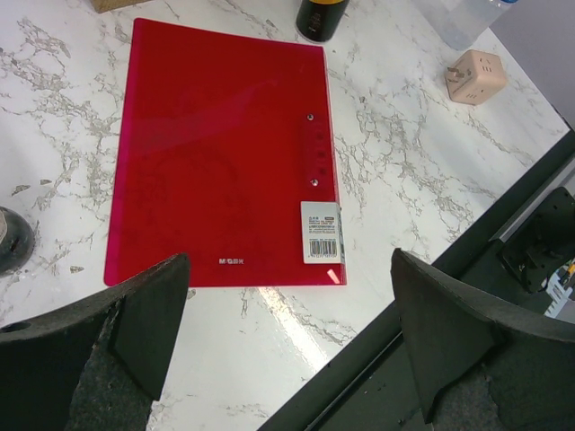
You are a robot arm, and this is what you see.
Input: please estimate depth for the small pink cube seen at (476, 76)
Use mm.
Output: approximately 493 mm
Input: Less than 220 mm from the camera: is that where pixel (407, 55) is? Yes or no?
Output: no
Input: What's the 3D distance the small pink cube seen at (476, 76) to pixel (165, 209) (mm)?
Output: approximately 455 mm
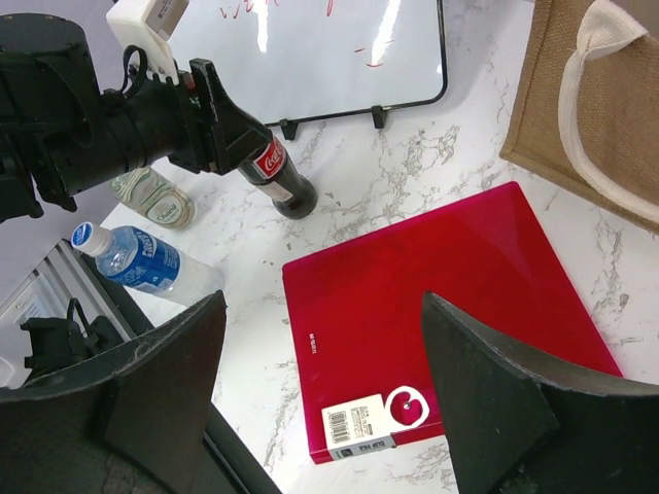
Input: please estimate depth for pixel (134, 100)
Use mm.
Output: approximately 322 mm
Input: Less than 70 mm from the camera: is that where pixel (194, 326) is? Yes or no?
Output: no
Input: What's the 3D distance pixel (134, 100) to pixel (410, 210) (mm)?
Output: approximately 331 mm
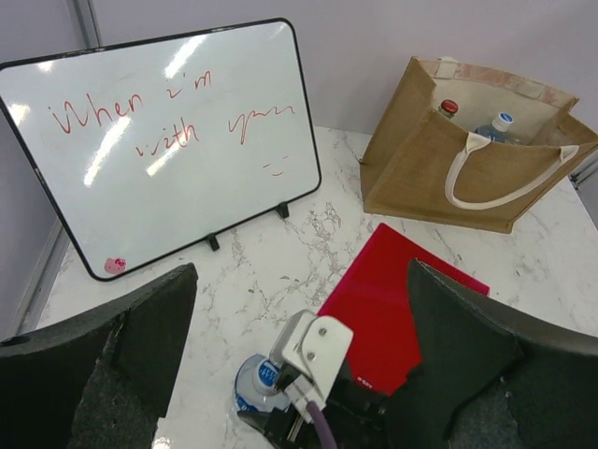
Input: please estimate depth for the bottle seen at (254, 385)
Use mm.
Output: approximately 329 mm
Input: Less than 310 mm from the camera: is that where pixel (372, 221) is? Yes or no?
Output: no
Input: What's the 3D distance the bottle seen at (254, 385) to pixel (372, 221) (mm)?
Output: approximately 465 mm
